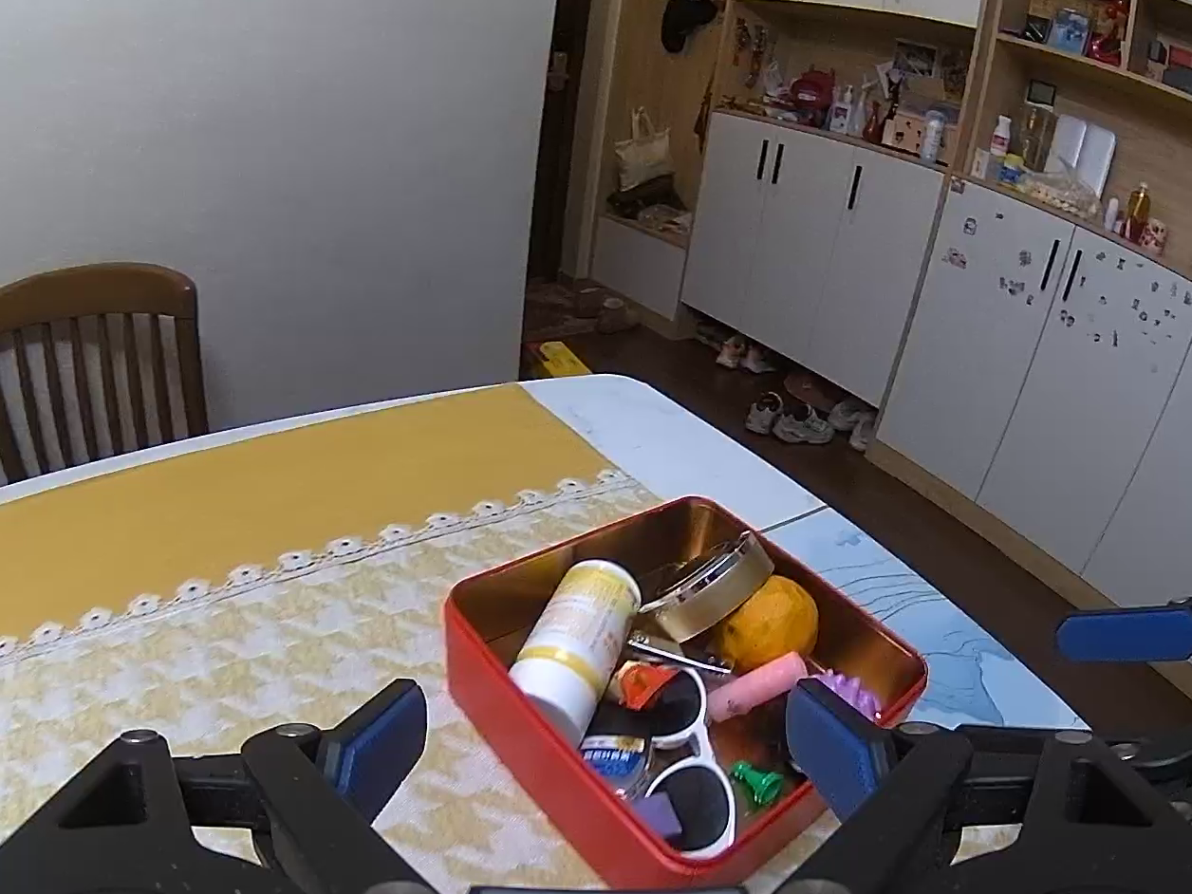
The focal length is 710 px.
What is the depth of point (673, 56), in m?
2.604
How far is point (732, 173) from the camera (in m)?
2.275
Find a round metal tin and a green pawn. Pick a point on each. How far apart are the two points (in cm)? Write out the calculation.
Round metal tin: pixel (705, 591), depth ≈ 34.5 cm
Green pawn: pixel (755, 778), depth ≈ 31.7 cm
Gap in the image plane ≈ 9.1 cm
Depth gap = 34.5 - 31.7 = 2.8 cm
Total distance = √(gap in the image plane² + depth gap²) = √(9.1² + 2.8²) = 9.5 cm
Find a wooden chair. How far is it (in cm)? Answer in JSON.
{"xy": [84, 363], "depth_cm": 88.0}
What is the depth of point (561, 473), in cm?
53.4
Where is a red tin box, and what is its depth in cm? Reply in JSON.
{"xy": [521, 741], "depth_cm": 29.4}
